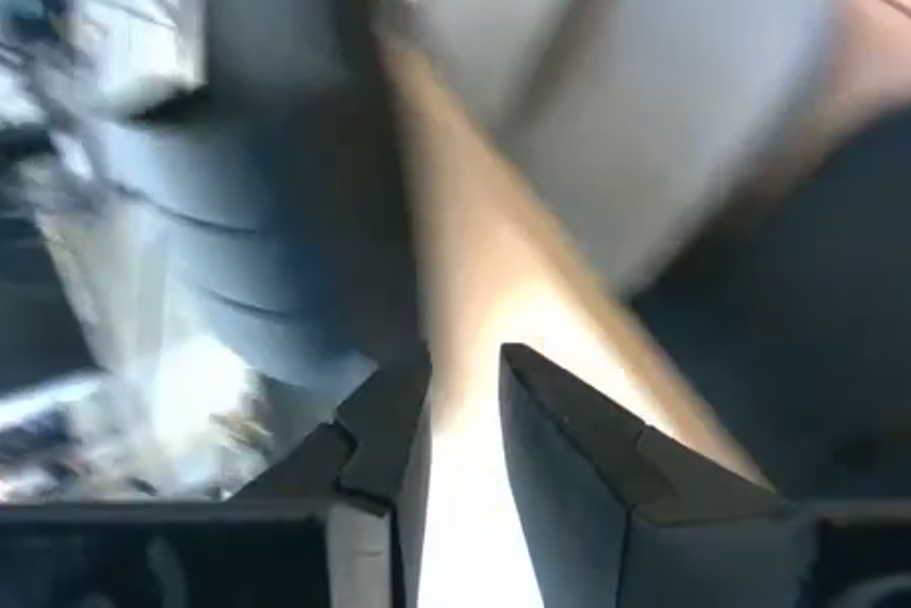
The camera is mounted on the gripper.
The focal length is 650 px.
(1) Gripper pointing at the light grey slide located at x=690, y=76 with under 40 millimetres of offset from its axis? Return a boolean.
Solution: False
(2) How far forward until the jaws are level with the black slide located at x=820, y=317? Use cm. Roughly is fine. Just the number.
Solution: 11
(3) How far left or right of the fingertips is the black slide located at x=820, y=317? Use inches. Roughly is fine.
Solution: 5 to the right
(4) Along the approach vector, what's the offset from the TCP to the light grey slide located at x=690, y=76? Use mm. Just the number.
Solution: 159
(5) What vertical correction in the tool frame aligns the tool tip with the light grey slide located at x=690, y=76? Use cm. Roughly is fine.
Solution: 4 up
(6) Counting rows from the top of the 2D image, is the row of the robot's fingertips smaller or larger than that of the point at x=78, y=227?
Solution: Larger
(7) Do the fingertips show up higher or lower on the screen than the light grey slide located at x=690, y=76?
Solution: Lower
